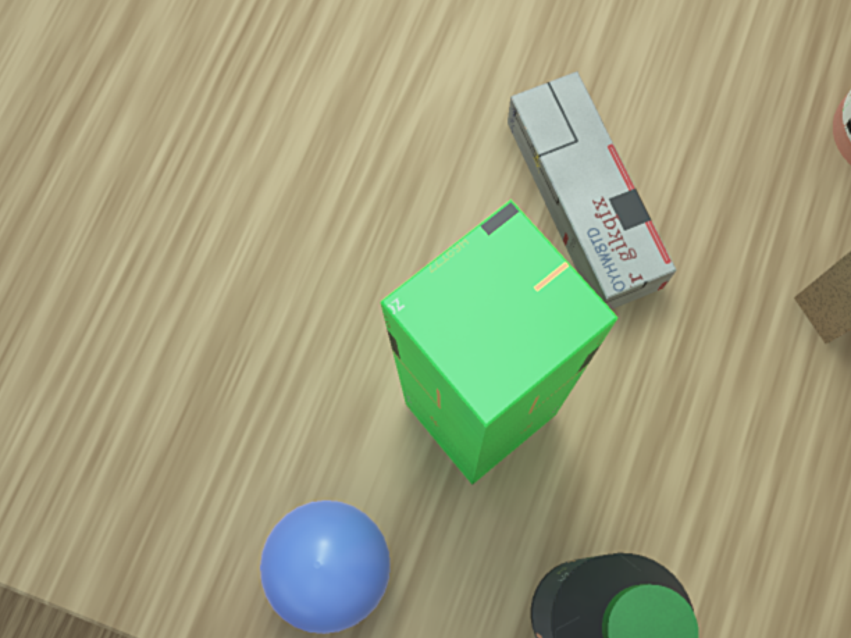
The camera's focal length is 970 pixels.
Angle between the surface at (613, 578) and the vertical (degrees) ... 22
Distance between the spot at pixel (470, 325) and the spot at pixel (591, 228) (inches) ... 7.9
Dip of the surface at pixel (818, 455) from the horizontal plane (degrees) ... 0
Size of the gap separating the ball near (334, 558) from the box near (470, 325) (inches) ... 2.0
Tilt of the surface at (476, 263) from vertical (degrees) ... 90
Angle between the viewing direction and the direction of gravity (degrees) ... 15
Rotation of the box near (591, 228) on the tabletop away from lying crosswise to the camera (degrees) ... 68
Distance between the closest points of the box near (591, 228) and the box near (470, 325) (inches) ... 2.1
